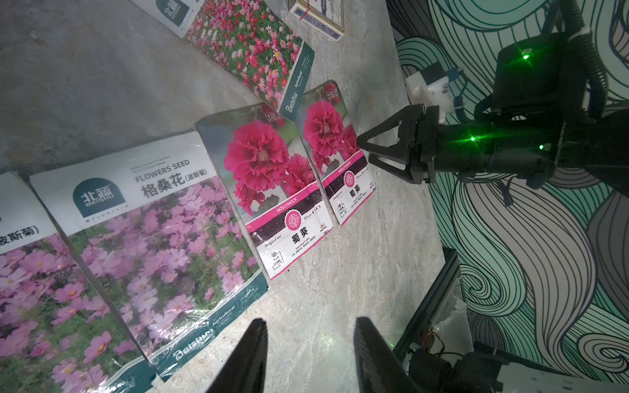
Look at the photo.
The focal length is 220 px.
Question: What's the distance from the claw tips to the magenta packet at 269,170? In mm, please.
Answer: 187 millimetres

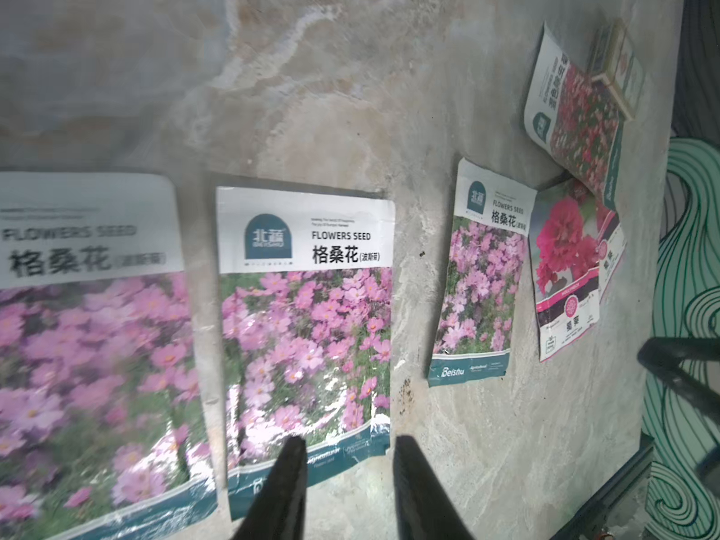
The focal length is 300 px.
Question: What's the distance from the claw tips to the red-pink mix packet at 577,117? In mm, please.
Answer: 380 millimetres

